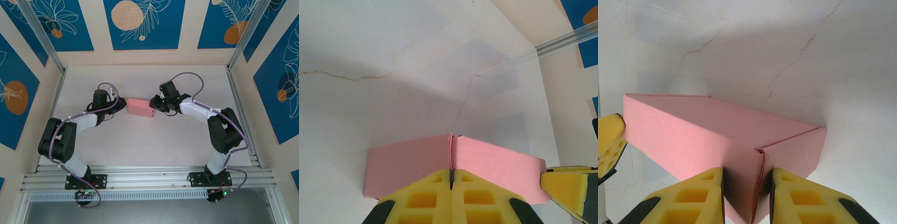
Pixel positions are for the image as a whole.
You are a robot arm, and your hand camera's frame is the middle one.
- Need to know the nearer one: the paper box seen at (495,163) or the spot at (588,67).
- the paper box seen at (495,163)
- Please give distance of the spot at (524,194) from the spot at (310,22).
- 23.1 cm
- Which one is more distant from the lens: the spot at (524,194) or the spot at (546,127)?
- the spot at (546,127)
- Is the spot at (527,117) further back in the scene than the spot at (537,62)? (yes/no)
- no
